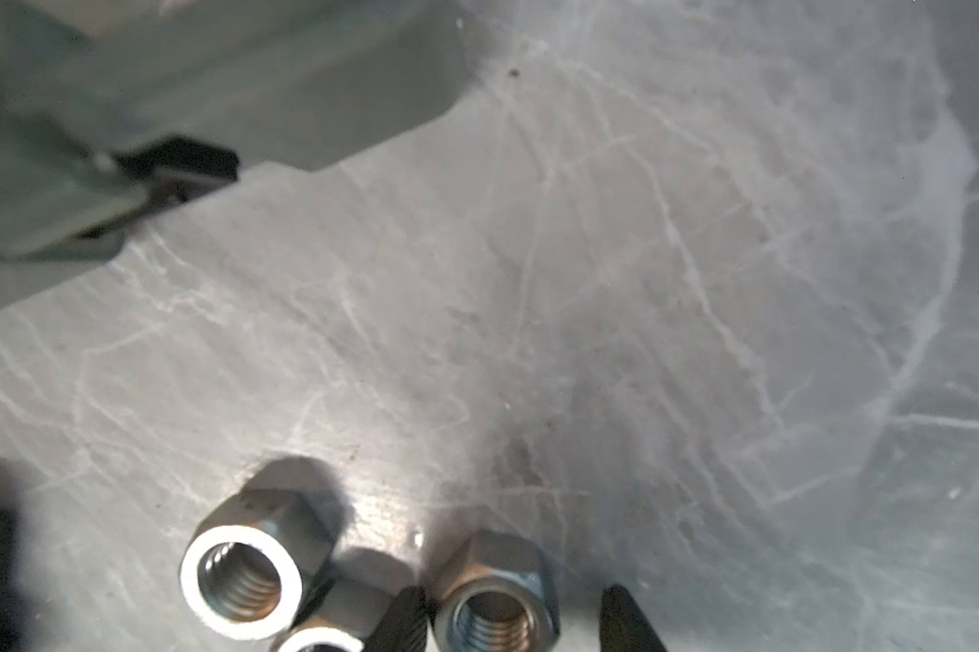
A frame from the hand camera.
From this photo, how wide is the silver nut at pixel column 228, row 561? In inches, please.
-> 1.0 inches
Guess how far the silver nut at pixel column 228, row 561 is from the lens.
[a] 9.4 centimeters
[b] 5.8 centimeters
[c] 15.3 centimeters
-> a
